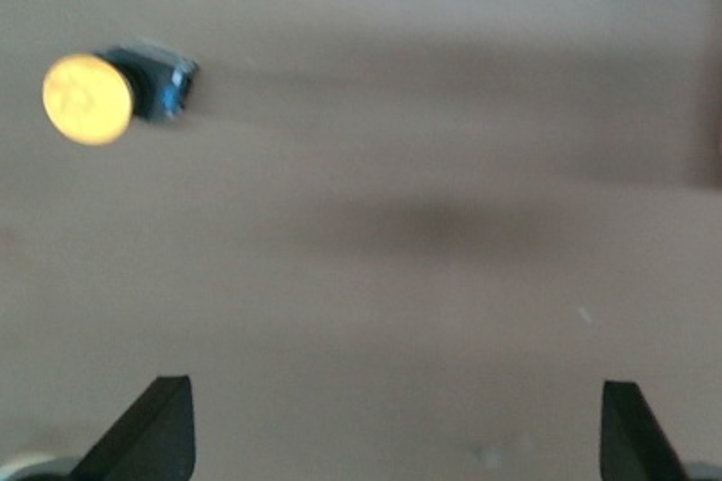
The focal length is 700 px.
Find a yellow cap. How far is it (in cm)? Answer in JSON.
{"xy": [88, 99], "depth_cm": 30.2}
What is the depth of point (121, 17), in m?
0.37
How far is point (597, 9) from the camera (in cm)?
36.3
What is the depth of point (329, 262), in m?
0.40
